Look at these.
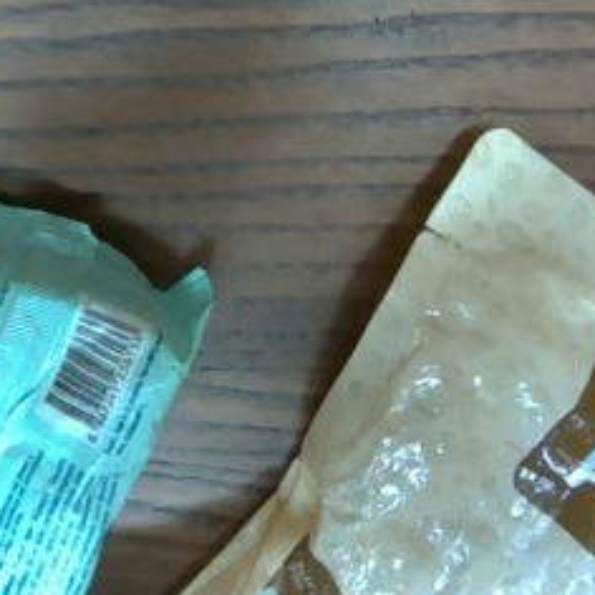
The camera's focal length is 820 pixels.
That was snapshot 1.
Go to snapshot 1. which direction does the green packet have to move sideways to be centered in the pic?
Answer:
Right.
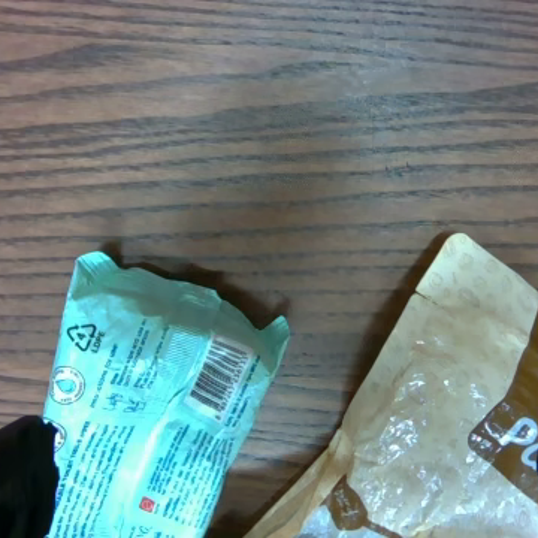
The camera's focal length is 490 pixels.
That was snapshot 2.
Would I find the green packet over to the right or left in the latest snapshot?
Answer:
Left.
